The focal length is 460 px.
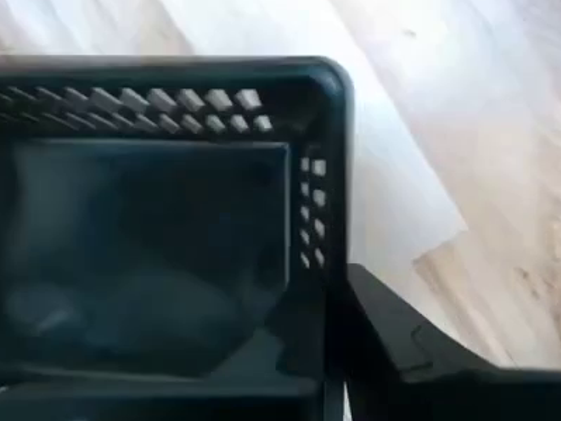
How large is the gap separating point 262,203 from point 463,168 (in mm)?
66

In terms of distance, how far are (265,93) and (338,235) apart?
3.8 cm

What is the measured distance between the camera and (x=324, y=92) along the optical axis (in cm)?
9.8

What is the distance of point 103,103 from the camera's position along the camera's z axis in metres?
0.123

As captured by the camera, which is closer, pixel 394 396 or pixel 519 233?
pixel 394 396

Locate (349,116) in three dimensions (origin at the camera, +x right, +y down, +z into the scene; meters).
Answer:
(0.015, -0.020, 0.097)

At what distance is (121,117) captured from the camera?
0.134m

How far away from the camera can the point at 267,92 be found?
0.351 ft

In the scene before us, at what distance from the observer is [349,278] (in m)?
0.098

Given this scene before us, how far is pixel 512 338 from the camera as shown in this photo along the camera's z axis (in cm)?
14.9

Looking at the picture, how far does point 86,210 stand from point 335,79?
102 mm

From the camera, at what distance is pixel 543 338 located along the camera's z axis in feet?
0.485

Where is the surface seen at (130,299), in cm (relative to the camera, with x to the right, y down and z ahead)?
(-5.3, 3.1, 15.9)

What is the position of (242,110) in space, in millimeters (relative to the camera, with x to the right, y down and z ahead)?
(-10, -27, 123)

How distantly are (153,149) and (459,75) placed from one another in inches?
3.96

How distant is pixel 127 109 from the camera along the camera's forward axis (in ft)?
0.418

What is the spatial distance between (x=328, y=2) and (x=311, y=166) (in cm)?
5.8

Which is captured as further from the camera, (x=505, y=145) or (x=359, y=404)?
(x=505, y=145)

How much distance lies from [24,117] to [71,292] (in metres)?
0.062

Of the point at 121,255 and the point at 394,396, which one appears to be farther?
the point at 121,255

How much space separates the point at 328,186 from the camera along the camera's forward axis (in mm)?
98
